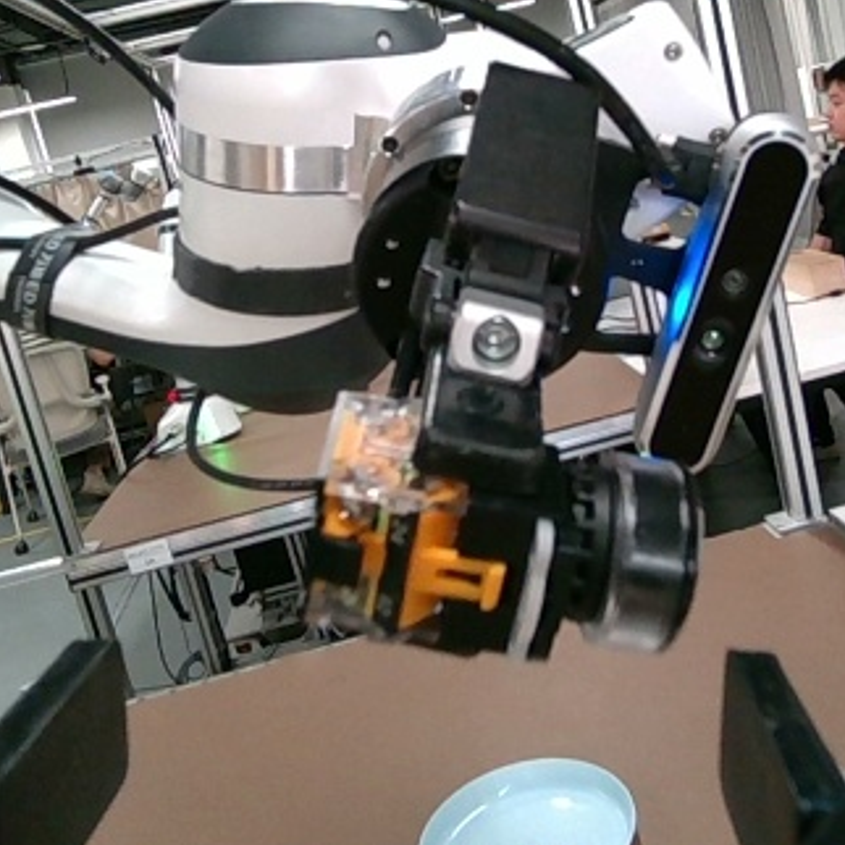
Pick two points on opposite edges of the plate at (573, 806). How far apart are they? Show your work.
Actual size ≈ 17.7 cm
Opposite edges: (421, 842), (631, 842)
Size in the image = 631 − 421 = 210 px
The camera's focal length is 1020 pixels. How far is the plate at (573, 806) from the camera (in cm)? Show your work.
Distance = focal length × actual size ÷ size in the image = 1020 × 17.7 ÷ 210 = 86.0 cm
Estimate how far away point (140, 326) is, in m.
0.424
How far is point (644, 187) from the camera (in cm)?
33.9
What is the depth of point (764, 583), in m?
1.204
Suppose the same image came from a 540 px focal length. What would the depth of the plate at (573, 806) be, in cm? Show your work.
Distance = focal length × actual size ÷ size in the image = 540 × 17.7 ÷ 210 = 45.5 cm
